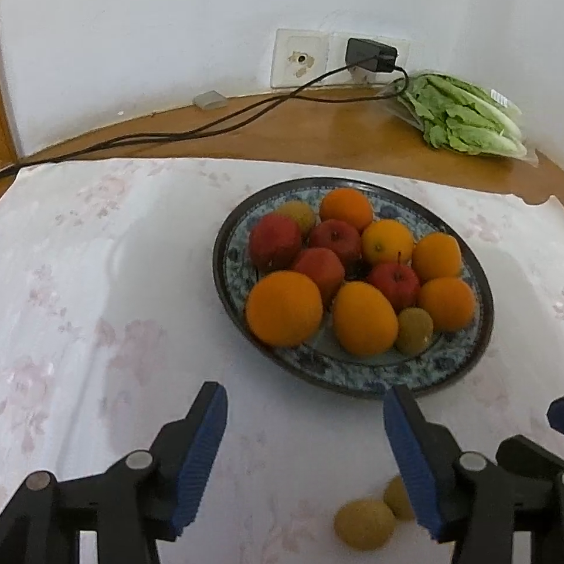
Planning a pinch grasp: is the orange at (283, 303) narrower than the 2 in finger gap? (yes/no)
Yes
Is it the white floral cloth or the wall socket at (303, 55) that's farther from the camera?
The wall socket
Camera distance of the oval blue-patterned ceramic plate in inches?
6.9 in
